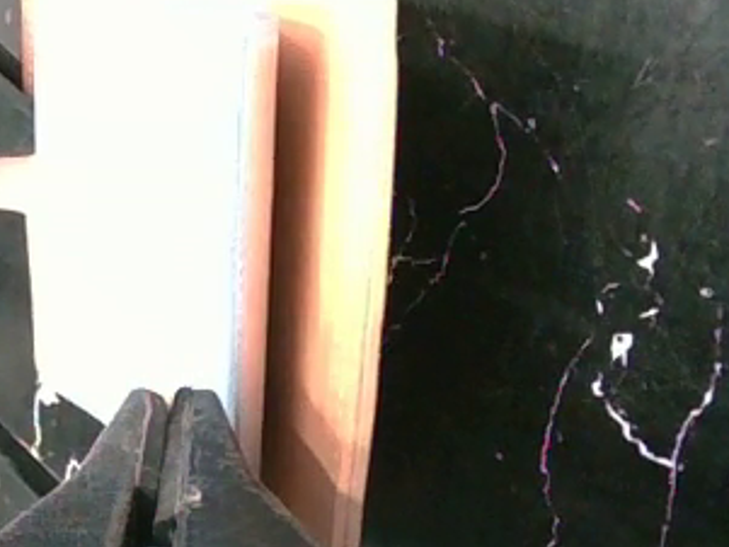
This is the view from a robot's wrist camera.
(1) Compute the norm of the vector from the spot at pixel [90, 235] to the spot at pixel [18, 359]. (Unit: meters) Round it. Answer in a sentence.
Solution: The distance of the spot at pixel [90, 235] from the spot at pixel [18, 359] is about 0.10 m.
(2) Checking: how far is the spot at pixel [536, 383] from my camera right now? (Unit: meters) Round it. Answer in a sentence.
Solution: The camera is separated from the spot at pixel [536, 383] by 0.16 m.
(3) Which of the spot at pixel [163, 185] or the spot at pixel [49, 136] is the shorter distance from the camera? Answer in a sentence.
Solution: Measured from the camera, the closer of the spot at pixel [163, 185] and the spot at pixel [49, 136] is the spot at pixel [163, 185].
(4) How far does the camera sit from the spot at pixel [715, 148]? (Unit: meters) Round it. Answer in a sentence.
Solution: The depth at the spot at pixel [715, 148] is 0.14 m.
